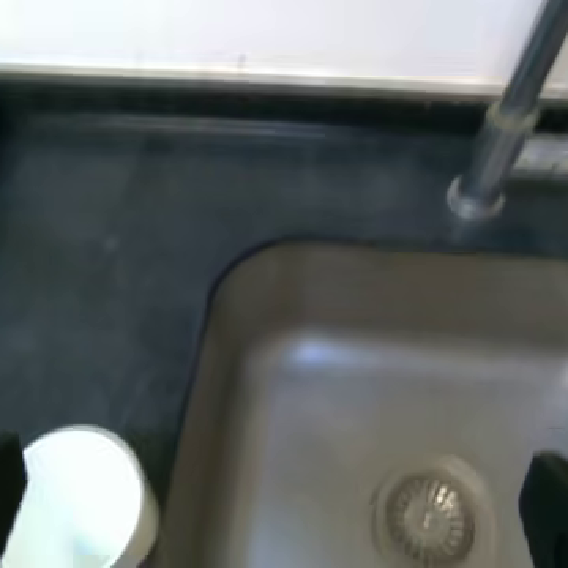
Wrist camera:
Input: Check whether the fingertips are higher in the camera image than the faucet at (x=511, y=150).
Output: No.
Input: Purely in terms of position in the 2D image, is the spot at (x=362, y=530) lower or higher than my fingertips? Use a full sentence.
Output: The spot at (x=362, y=530) is lower in the 2D image.
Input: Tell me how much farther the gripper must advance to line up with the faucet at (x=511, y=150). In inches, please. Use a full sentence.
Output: The remaining forward travel before the fingers are even with the faucet at (x=511, y=150) is 13.3 in.
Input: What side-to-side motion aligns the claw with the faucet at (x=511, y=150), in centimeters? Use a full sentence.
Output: The sideways correction needed to align the end effector with the faucet at (x=511, y=150) is 18.0 cm to the right.
